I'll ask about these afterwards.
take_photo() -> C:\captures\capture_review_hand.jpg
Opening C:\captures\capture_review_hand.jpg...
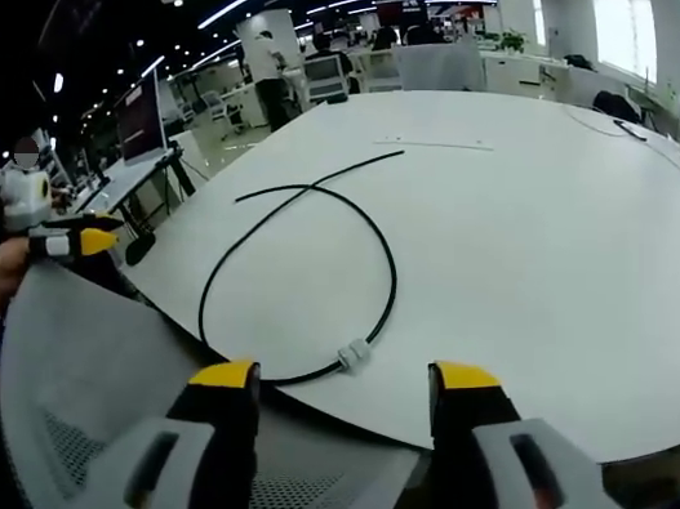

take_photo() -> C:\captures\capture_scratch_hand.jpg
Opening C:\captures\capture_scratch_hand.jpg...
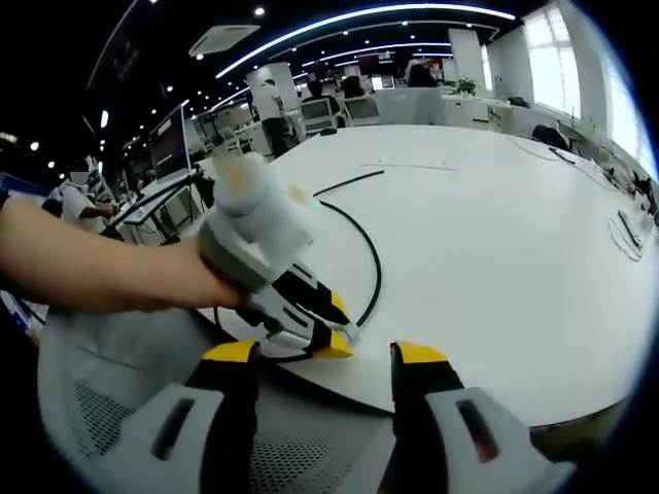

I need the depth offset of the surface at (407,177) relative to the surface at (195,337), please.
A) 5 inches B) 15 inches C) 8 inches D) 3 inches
C)
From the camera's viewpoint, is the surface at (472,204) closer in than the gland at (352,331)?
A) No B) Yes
A)
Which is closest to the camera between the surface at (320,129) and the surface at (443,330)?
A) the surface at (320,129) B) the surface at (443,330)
B)
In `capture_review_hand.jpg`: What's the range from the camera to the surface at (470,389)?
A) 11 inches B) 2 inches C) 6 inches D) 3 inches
D)
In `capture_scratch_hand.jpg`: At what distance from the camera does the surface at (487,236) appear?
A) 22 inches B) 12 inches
B)
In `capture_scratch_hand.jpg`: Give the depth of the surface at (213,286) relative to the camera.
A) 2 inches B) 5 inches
B)
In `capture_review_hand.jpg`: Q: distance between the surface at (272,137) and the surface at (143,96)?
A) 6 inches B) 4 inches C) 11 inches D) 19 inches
D)
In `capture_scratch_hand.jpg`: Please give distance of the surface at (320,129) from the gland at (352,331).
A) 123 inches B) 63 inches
A)
